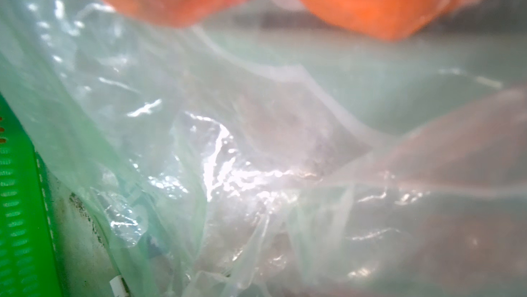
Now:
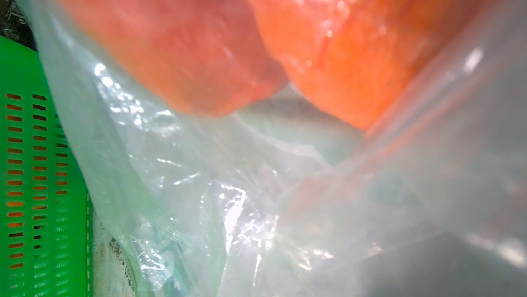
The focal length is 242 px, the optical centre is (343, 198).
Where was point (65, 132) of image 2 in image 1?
out of view
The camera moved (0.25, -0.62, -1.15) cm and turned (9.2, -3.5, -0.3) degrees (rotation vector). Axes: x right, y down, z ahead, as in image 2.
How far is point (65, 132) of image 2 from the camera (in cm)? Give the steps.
Same point in image 1: out of view, so can't triangulate
Depth by eye ~ 19.3 cm
